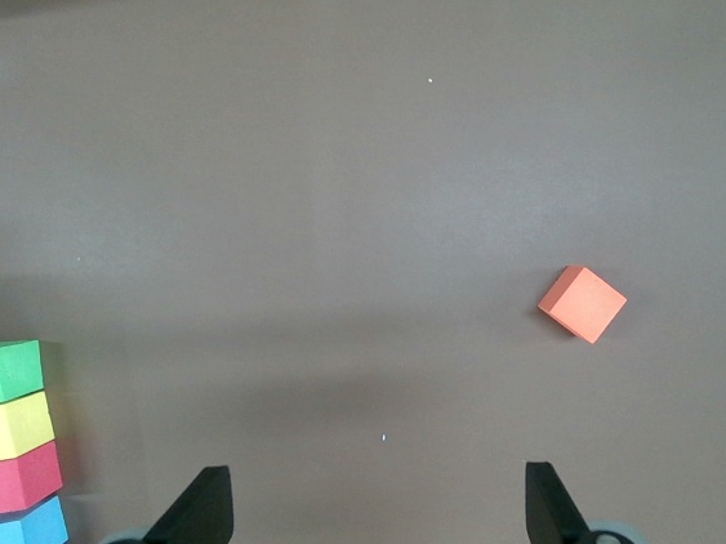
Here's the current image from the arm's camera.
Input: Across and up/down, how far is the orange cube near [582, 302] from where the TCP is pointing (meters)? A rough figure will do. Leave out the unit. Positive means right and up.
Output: 0.20, 0.00
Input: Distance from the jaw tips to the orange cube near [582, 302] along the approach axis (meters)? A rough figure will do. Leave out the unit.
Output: 0.37
